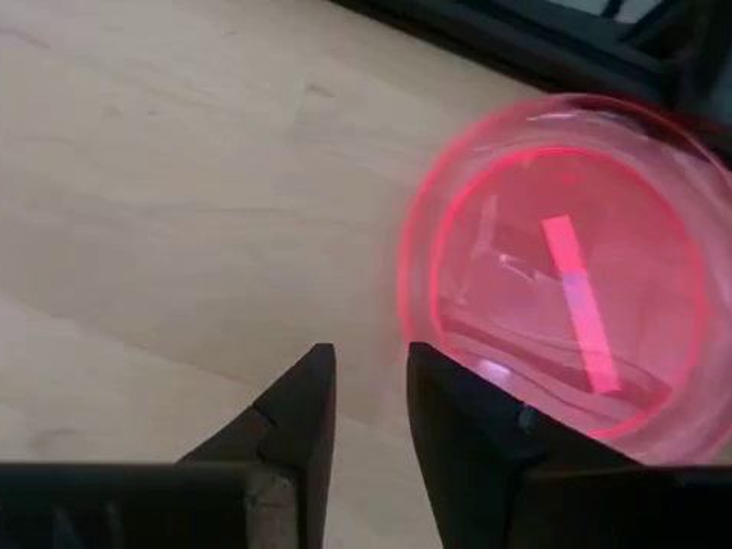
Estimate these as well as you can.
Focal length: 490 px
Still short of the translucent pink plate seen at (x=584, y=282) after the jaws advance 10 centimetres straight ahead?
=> no
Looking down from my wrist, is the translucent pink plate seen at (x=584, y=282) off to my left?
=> no
